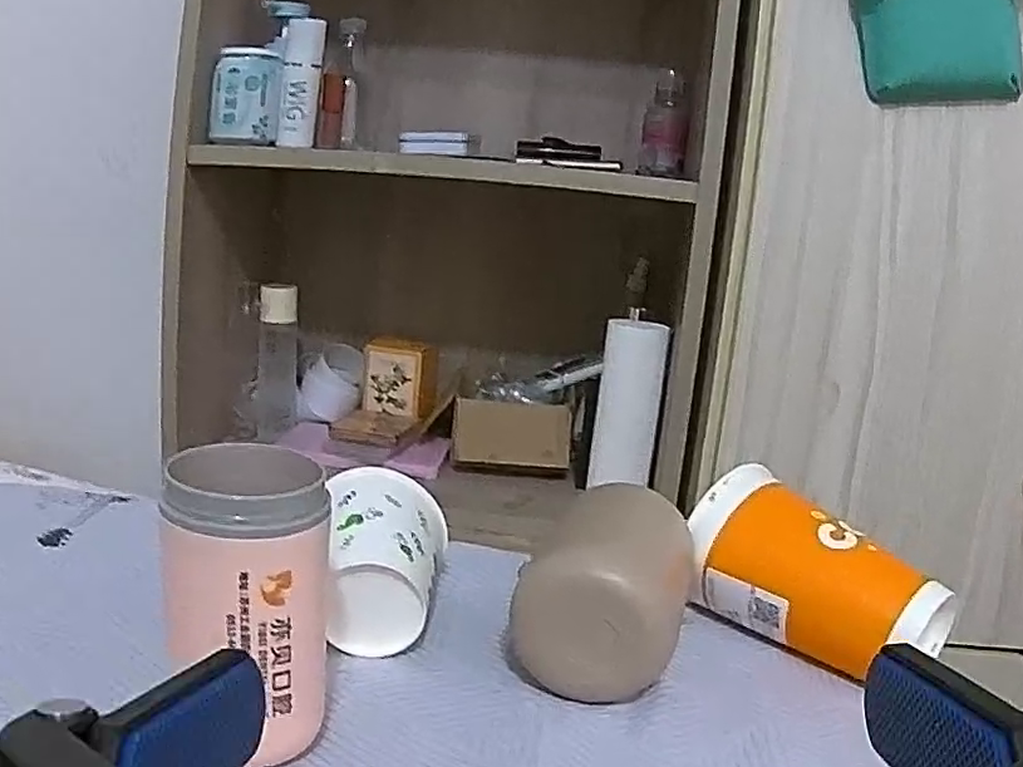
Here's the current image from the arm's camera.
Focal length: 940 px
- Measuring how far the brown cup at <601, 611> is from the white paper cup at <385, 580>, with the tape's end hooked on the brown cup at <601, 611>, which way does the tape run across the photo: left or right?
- Left
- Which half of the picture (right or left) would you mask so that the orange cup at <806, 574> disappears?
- Right
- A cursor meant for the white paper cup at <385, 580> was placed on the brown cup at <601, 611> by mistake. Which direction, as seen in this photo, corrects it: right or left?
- Left
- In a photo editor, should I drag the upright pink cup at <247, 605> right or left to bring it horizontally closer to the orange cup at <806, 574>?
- Right
